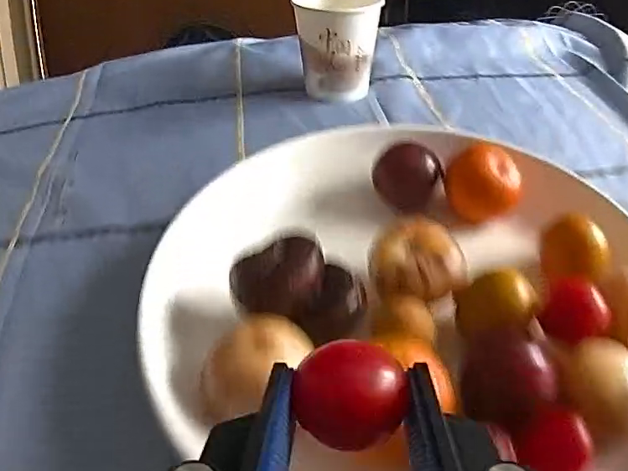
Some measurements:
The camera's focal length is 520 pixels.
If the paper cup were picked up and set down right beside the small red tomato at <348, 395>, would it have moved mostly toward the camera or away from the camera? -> Toward the camera
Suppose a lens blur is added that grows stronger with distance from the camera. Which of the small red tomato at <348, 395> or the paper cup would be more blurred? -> The paper cup
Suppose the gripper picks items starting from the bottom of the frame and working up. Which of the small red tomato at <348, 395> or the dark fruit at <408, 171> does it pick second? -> The dark fruit
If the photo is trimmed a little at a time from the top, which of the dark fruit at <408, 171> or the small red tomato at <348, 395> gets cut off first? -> The dark fruit
